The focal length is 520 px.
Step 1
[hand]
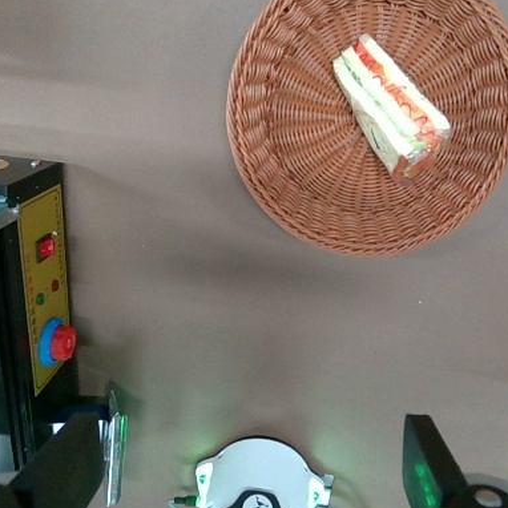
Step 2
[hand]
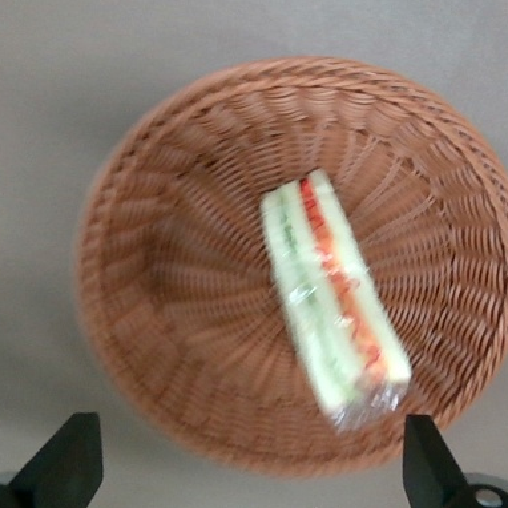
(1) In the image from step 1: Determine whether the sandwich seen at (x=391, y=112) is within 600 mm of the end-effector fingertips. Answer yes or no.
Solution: yes
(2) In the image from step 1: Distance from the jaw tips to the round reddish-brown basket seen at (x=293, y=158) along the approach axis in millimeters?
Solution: approximately 429 mm
